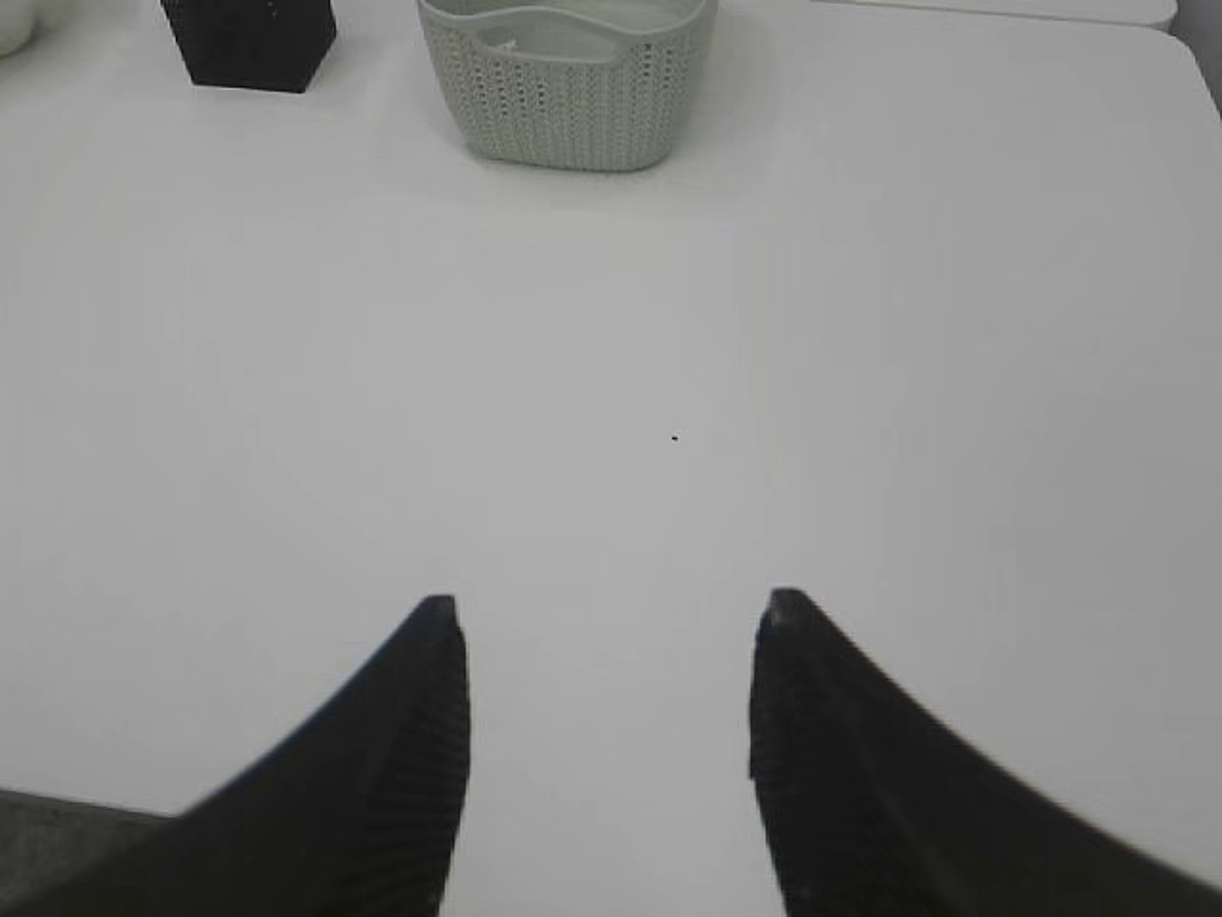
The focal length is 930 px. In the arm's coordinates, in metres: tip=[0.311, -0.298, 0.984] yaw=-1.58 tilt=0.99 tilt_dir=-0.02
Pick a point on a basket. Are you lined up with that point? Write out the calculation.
Basket: pixel (564, 77)
Spot straight below the gripper: (585, 868)
Error right in the image ≈ -0.011 m
Error up in the image ≈ 0.353 m
Image right, in the arm's axes = (cos(yaw), sin(yaw)) = (cos(-1.58), sin(-1.58)) = (-0.009, -1.000)
Image up, in the arm's axes = (-sin(yaw), cos(yaw)) = (1.000, -0.009)
Move = error right × image right + error up × image up = -0.011 × (-0.009, -1.000) + 0.353 × (1.000, -0.009) = (0.353, 0.008) m
Goal = tip + move = (0.311, -0.298) + (0.353, 0.008) = (0.664, -0.290) m
Length of the move = √(0.353² + 0.008²) = 0.353 m
Lined up (within 0.02 m)? 0.353 ≥ 0.02, so no
